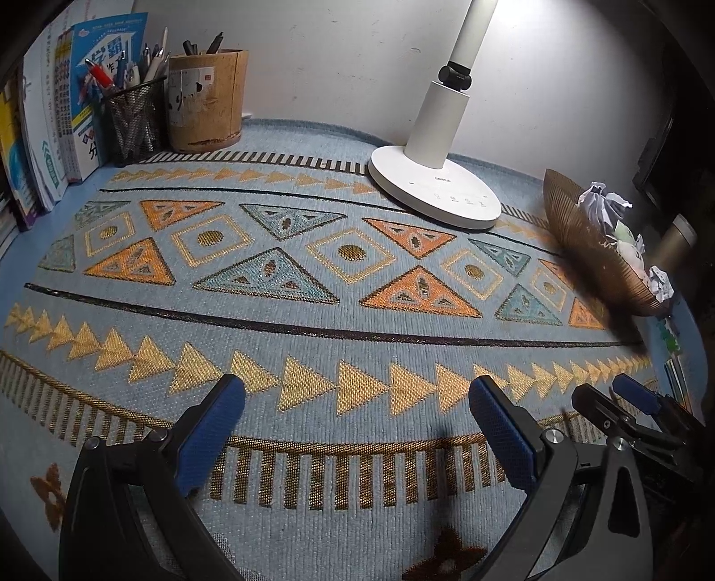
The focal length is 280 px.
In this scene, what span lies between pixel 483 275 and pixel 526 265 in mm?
78

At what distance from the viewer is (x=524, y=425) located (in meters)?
0.07

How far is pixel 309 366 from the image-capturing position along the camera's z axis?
0.13m

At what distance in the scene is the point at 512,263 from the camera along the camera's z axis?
231 millimetres

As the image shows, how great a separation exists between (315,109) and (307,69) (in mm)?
61

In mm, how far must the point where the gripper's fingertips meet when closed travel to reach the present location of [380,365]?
16

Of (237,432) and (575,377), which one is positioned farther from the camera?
(575,377)

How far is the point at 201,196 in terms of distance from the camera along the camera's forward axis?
0.20 meters

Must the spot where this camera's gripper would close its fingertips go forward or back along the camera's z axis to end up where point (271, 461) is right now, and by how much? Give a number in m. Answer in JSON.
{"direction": "back", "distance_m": 0.033}

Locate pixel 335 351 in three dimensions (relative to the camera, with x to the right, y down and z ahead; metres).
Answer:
(-0.009, 0.027, 0.139)

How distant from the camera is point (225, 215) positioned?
0.610 feet

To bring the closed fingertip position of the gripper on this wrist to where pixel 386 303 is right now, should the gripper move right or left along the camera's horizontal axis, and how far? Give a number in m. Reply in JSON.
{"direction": "right", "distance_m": 0.020}

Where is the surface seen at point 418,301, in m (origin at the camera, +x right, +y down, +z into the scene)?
(0.041, 0.002, 0.173)

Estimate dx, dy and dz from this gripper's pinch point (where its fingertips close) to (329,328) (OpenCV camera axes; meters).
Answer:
(-0.013, -0.019, 0.016)

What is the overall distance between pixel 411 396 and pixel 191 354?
11.3 cm

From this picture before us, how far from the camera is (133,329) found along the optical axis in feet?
0.38

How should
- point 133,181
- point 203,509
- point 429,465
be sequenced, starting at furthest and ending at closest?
1. point 133,181
2. point 429,465
3. point 203,509

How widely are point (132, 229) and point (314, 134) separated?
10.27 inches

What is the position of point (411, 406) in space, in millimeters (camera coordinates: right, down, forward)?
(29, 54, 128)

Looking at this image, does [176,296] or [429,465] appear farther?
[176,296]

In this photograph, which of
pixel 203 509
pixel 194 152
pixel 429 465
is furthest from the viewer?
pixel 194 152

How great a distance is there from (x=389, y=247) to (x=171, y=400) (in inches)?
6.74

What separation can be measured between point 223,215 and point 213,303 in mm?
83

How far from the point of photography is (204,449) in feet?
0.21

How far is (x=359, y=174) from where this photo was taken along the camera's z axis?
0.871ft

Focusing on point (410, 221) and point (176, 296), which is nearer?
point (176, 296)

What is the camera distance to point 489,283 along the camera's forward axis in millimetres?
202
